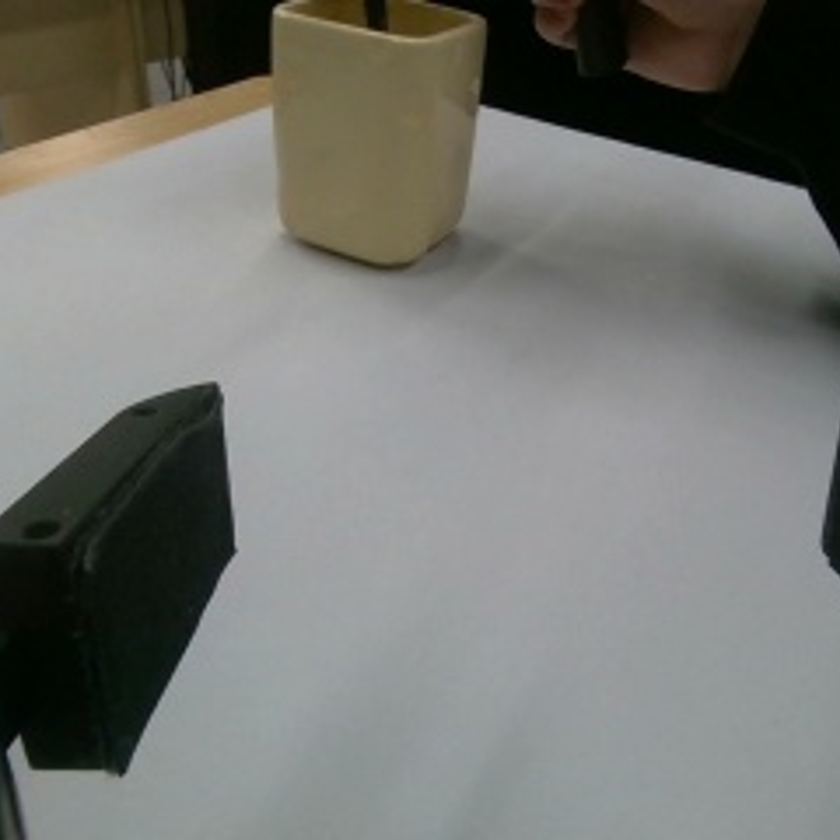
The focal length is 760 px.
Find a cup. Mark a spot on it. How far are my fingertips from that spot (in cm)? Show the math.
Where the fingertips would meet: pixel (519, 433), depth ≈ 11.2 cm
Cup: pixel (376, 92), depth ≈ 33.0 cm
Forward = object depth - fingertip depth = 33.0 - 11.2 = 21.8 cm
Right of the fingertips ≈ -4.3 cm
Down from the fingertips ≈ -14.5 cm
Straight-line distance = sqrt(forward^2 + right^2 + down^2) = sqrt(21.8^2 + (-4.3)^2 + (-14.5)^2) = 26.5 cm
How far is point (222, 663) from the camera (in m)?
0.209
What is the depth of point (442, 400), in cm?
31.0
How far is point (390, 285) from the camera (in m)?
0.376
